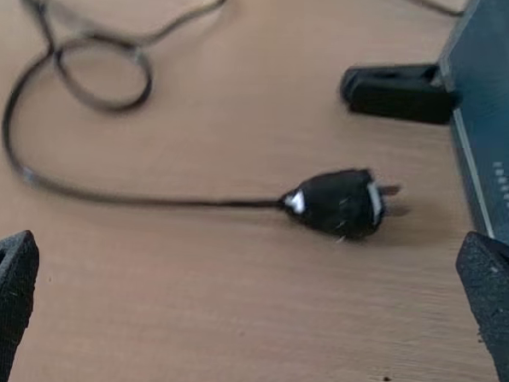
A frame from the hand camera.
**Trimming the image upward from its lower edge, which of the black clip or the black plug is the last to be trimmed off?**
the black clip

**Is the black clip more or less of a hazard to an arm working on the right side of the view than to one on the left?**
more

